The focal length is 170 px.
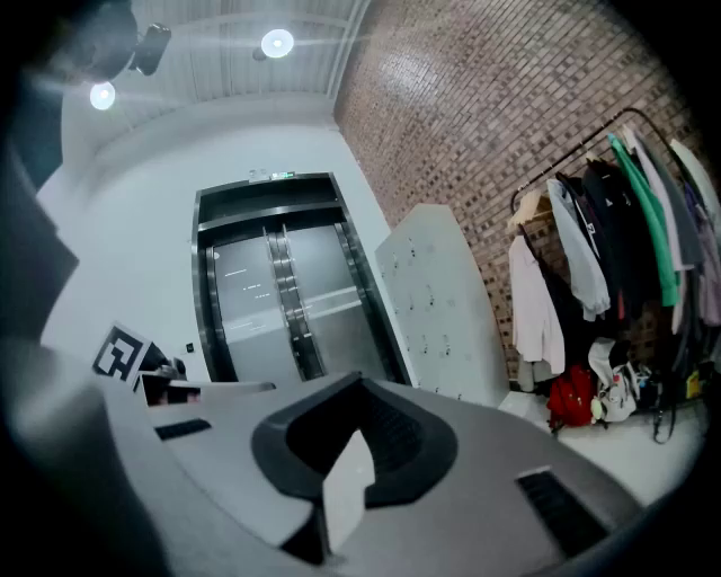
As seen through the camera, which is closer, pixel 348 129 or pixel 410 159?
pixel 410 159

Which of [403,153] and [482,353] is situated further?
[403,153]

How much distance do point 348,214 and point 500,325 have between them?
7.047 ft

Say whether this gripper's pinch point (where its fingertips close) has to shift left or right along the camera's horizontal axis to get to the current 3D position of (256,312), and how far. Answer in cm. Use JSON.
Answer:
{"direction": "left", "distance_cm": 113.8}

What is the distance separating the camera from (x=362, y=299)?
2145 mm

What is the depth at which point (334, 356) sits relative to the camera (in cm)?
184.7

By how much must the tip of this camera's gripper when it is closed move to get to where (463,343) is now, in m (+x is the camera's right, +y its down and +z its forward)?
(0.808, 0.393, 1.065)

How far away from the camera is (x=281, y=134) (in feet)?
7.90

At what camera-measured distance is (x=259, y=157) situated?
2.09 m

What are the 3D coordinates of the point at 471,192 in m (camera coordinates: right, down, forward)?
(0.954, -0.810, 1.205)

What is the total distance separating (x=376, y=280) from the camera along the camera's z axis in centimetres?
204.8

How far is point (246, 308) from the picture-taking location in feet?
5.46

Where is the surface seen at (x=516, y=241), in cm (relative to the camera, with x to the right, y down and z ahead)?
(98.9, -28.2, 83.9)

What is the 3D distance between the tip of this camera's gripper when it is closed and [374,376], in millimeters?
2087

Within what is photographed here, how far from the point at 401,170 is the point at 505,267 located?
1634mm

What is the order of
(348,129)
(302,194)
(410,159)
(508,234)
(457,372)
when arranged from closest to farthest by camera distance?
(508,234) → (457,372) → (410,159) → (302,194) → (348,129)

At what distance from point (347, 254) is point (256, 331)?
1469 mm

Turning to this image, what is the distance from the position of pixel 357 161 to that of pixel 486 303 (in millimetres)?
3041

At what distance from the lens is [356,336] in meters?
1.99

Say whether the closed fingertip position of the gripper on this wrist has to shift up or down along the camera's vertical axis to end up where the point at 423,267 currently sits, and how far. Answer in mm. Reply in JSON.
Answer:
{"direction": "up", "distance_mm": 212}

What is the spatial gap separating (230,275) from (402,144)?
102.02 inches

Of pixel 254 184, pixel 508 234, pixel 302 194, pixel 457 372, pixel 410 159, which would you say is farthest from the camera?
pixel 302 194

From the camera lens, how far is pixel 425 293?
1.46 meters

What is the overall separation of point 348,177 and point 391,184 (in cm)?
83.1

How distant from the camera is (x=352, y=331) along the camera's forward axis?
78.31 inches

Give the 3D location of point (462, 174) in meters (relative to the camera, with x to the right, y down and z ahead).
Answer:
(0.900, -0.992, 1.214)

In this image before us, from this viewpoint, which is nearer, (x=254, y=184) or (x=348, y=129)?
(x=254, y=184)
